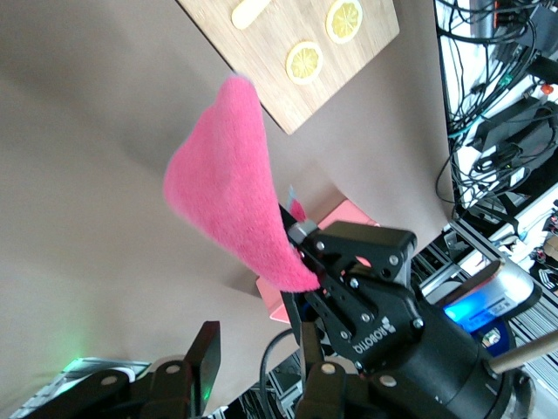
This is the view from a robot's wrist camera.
- Should the end effector go left or right so it's aligned with the magenta cloth at [218, 187]?
- left
- With 9cm more along my pointing direction, would I still be short of the magenta cloth at [218, 187]? Write 1 for yes and 0 for no.
- 0
- Homework: given the wrist camera view, must the robot's hand move up or down to point directly at the magenta cloth at [218, 187]?
- up
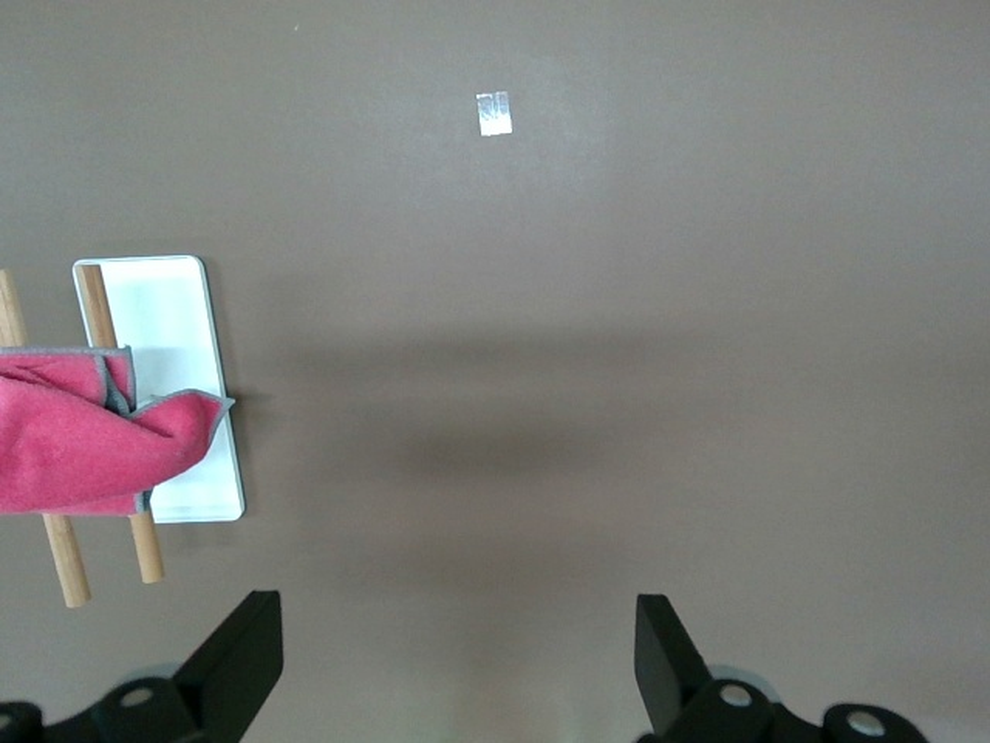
- Should the end effector go left or right so it's aligned with the magenta cloth at [84, 455]?
- left
- With 80cm more along my pointing direction, would I still be short of the small white tag at [492, 104]? Write 1 for yes and 0 for no.
- 0
- Homework: given the wrist camera view, must the robot's hand move up or down to point directly at the small white tag at [492, 104]?
- up
